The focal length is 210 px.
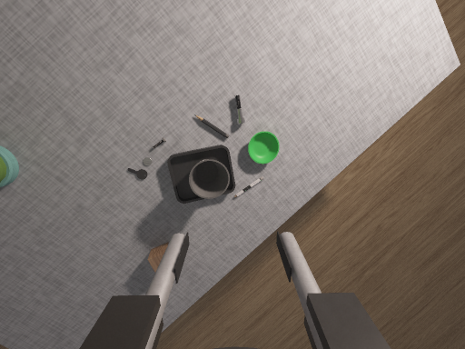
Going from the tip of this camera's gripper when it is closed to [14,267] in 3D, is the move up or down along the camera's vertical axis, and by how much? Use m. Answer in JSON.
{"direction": "down", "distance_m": 0.165}

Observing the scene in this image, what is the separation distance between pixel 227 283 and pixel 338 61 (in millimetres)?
1515

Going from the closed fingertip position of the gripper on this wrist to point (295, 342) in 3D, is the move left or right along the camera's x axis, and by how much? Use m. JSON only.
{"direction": "right", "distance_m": 0.539}

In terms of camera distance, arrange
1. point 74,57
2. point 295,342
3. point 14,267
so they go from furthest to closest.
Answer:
1. point 295,342
2. point 14,267
3. point 74,57

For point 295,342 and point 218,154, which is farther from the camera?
point 295,342

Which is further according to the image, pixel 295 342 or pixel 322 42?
pixel 295 342

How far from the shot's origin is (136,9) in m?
0.41

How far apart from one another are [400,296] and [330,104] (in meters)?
2.28

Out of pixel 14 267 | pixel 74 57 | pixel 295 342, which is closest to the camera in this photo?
pixel 74 57

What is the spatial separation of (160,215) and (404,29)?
2.475ft

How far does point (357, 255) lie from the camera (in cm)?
171.0

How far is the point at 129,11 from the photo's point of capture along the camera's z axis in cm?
41.2

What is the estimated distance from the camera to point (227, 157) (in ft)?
1.66

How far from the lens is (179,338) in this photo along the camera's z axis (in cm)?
157.6

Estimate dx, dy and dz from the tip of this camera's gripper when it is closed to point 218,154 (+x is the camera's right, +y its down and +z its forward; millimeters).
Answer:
(-34, -96, 346)

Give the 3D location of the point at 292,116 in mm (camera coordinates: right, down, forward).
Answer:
(148, -144, 518)

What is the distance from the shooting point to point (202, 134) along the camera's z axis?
489mm

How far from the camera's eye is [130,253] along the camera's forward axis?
522mm

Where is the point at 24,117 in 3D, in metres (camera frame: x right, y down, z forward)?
(-0.413, -0.113, 0.420)

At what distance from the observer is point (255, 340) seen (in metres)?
1.71

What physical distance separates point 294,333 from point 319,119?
195.0 cm

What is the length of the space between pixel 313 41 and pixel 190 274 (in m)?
0.65

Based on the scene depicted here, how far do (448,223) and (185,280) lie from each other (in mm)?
2348

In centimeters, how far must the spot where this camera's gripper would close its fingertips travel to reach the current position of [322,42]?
53.2

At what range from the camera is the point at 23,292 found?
49.6 cm

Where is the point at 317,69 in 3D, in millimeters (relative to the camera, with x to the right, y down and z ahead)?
(203, -251, 504)
